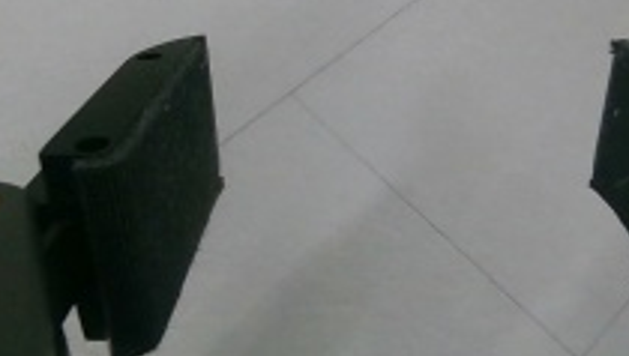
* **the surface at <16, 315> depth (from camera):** 66 mm
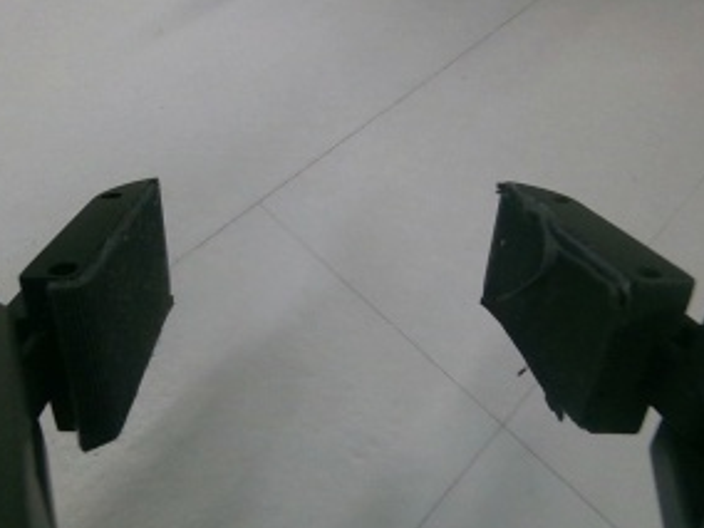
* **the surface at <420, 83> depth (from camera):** 200 mm
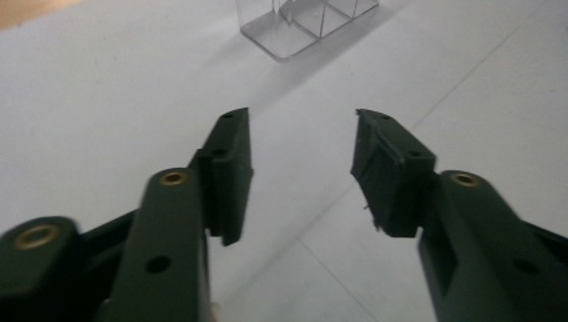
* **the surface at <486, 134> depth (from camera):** 195 mm
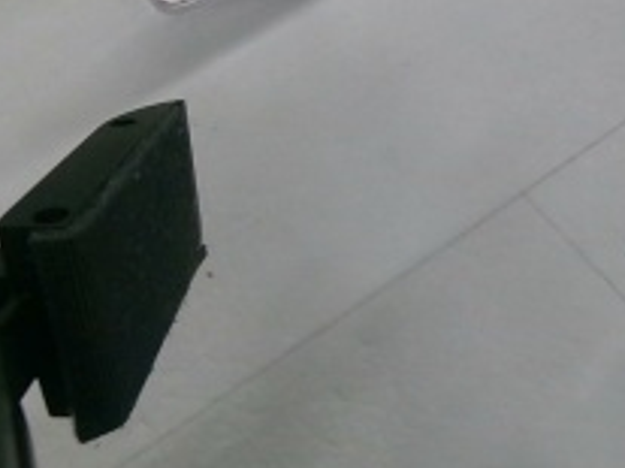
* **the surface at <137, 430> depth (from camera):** 143 mm
